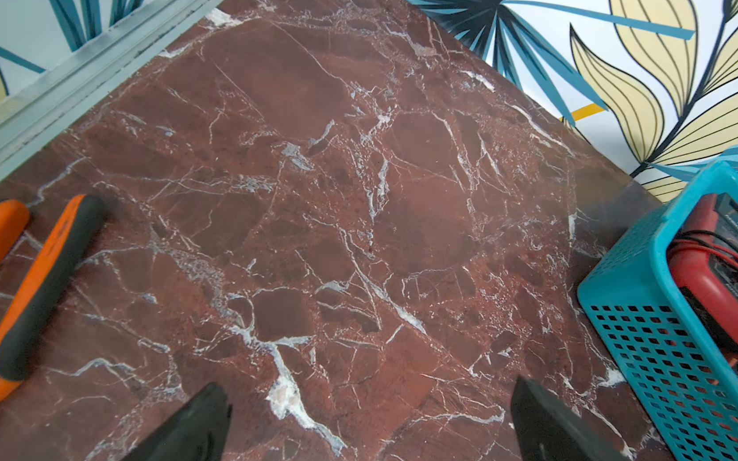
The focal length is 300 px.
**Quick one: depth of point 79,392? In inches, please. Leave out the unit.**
6.9

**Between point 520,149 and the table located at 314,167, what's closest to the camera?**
table located at 314,167

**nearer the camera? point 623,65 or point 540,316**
point 540,316

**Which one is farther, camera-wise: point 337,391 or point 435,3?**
point 435,3

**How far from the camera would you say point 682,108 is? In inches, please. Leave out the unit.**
15.8

